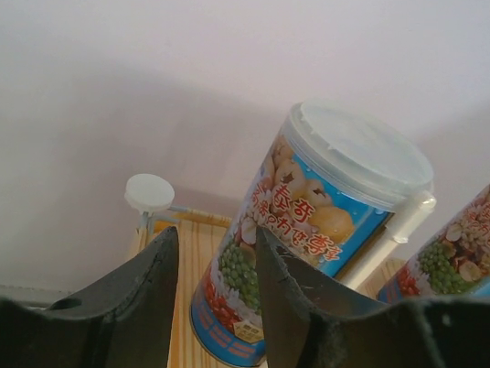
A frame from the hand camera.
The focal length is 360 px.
Input: If a spotlight crossed the photo starting at the right edge, would it light the white round knob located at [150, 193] after or before lighting the centre?
[a] after
[b] before
Output: a
Input: Suppose the picture is rotated 270 degrees counterclockwise. Is the white round knob then in the top or bottom half?
[a] top
[b] bottom
Output: a
